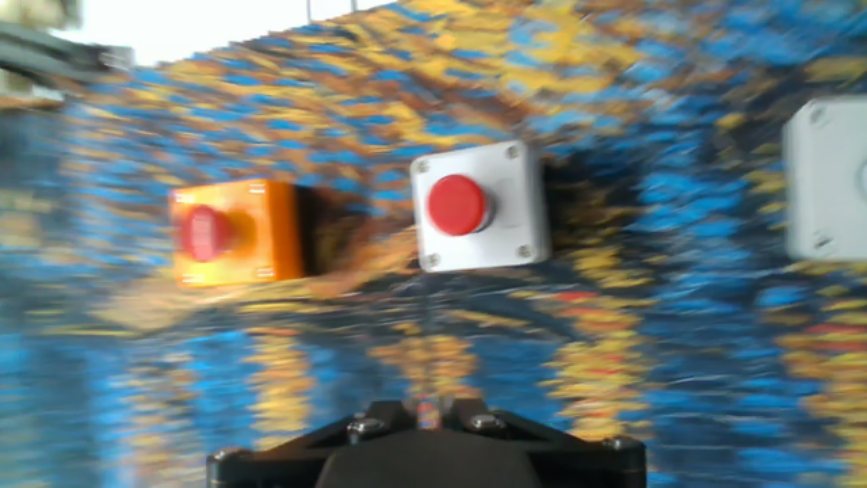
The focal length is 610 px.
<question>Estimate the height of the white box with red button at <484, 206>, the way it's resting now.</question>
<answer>~0.096 m</answer>
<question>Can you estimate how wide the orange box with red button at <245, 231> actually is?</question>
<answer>~0.082 m</answer>
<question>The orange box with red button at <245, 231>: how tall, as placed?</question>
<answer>~0.088 m</answer>
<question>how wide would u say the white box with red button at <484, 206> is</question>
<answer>~0.078 m</answer>
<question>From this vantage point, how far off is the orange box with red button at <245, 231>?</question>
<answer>~0.424 m</answer>
